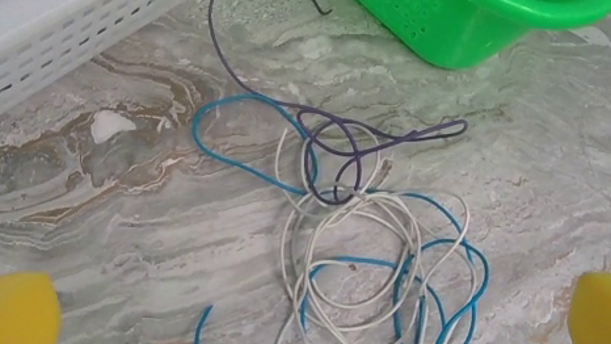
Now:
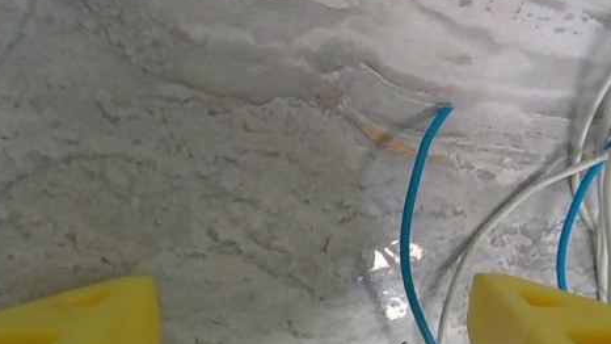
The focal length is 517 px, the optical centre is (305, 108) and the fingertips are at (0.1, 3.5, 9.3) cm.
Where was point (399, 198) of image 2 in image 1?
out of view
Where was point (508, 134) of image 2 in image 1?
[237, 309]
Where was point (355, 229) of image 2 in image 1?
out of view
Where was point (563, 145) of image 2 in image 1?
[274, 297]
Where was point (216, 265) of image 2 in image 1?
out of view
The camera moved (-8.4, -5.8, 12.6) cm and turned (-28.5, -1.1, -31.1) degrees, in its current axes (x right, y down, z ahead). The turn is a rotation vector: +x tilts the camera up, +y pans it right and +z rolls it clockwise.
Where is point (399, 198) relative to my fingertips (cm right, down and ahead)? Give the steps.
Match in image 1: out of view, so can't triangulate
Depth ≈ 11.0 cm
Right of the camera = (x − centre x) × depth ÷ focal length = (399 − 305) × 11.0 ÷ 517 = 2.0 cm
Down from the camera = (y − centre y) × depth ÷ focal length = (198 − 108) × 11.0 ÷ 517 = 1.9 cm
Offset = (right, down, depth) − fingertips = (2.0, 1.9, 11.0) − (0.1, 3.5, 9.3) = (1.9, -1.6, 1.7) cm
Between the fingers? no
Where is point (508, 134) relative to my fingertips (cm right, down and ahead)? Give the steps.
Match in image 1: (237, 309)
Lens distortion: small
Corrected for the turn = (237, 309) rotated by (28.5, 1.1, 31.1) degrees = (227, -4)
Disparity in x = 227 − 508 = -281 px
Pixels from centre = 227 − 305 = -78 px
Depth = (focal length × move right − pixels from centre × move ahead) ÷ disparity = (517 × (-8.4) − (-78) × 12.6) ÷ (-281) = (-4342.8 − (-982.8)) ÷ (-281) = -3360 ÷ (-281) = 12.0 cm
Right of the camera = (x − centre x) × depth ÷ focal length = (508 − 305) × 12.0 ÷ 517 = 4.7 cm
Down from the camera = (y − centre y) × depth ÷ focal length = (134 − 108) × 12.0 ÷ 517 = 0.6 cm
Offset = (right, down, depth) − fingertips = (4.7, 0.6, 12.0) − (0.1, 3.5, 9.3) = (4.6, -2.9, 2.7) cm
Between the fingers? no
